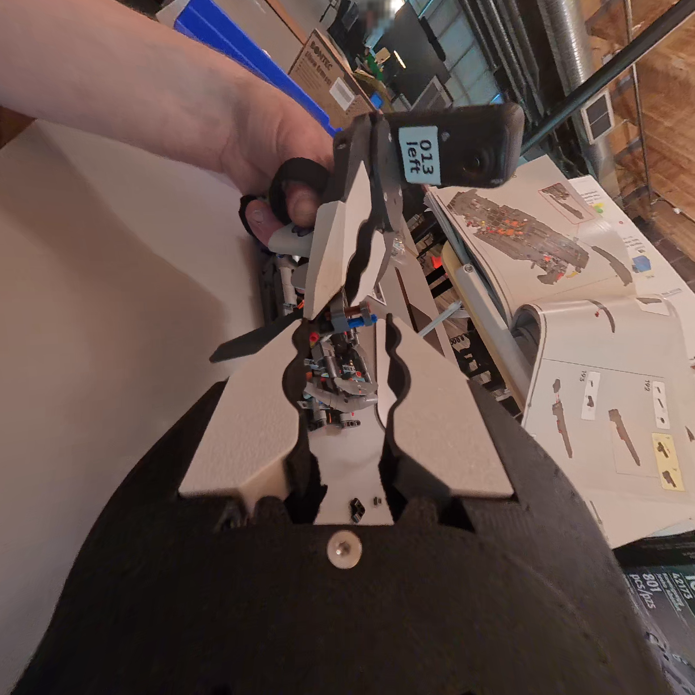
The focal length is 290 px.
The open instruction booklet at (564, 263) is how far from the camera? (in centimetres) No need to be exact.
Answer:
about 38 centimetres
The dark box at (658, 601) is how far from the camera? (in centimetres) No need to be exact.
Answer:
about 34 centimetres
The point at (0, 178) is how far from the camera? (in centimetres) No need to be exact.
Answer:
about 21 centimetres
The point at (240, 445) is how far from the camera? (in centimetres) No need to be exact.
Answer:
about 7 centimetres
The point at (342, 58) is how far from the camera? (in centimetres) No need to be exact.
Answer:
about 80 centimetres
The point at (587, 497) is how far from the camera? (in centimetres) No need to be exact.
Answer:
about 31 centimetres
